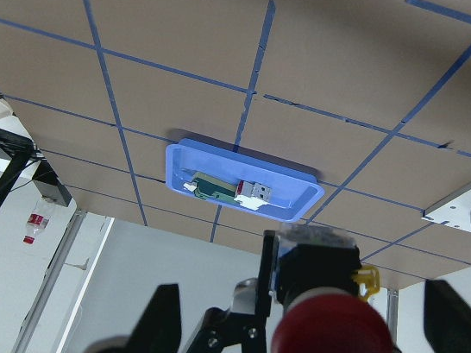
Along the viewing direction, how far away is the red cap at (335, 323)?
139 millimeters
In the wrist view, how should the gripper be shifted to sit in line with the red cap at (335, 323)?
right 11 millimeters and down 1 millimeter
